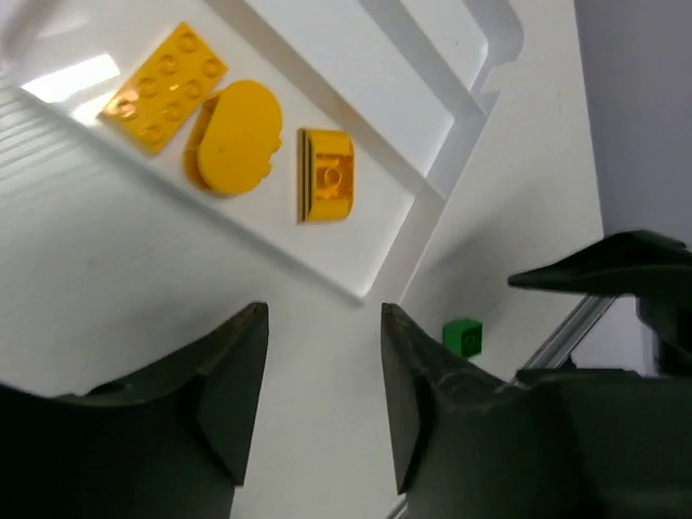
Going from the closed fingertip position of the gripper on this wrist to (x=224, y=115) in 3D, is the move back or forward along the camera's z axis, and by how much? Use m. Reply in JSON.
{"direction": "forward", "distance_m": 0.066}

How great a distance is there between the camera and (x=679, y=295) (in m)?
0.20

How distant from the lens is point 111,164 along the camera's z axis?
21.9cm

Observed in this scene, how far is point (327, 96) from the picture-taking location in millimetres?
281

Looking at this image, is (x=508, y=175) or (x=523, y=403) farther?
(x=508, y=175)

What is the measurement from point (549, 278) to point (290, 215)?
0.17 m

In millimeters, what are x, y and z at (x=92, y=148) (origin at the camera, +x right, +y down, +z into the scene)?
(-124, -58, 213)

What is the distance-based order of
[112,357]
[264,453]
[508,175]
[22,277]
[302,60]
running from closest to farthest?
1. [264,453]
2. [22,277]
3. [112,357]
4. [302,60]
5. [508,175]

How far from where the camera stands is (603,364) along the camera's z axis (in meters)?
0.60

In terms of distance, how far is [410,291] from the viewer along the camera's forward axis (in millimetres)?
358

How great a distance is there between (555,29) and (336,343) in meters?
0.37

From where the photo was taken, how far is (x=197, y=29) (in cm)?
23.0

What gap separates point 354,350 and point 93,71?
247mm

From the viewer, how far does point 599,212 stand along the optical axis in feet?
1.72

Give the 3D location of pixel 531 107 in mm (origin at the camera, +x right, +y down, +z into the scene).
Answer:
(190, -153, 413)

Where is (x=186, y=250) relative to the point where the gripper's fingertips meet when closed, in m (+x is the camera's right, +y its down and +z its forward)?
(-0.084, -0.025, 0.100)

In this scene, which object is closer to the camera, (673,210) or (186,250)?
(186,250)

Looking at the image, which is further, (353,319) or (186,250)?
(353,319)

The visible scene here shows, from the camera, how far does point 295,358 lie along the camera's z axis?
0.998ft

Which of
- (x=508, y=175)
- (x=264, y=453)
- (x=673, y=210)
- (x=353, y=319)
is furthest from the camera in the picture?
(x=673, y=210)

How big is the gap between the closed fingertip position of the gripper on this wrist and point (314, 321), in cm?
16.2

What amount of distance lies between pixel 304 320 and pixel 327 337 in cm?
2.6

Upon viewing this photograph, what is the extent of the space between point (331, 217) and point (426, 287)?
5.11 inches

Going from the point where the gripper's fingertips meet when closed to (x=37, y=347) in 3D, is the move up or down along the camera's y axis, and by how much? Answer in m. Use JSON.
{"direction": "down", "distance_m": 0.026}

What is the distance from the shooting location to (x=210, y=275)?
0.26m

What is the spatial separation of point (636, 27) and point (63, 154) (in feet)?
1.85

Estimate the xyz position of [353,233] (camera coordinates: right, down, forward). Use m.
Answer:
(0.011, -0.023, 0.314)
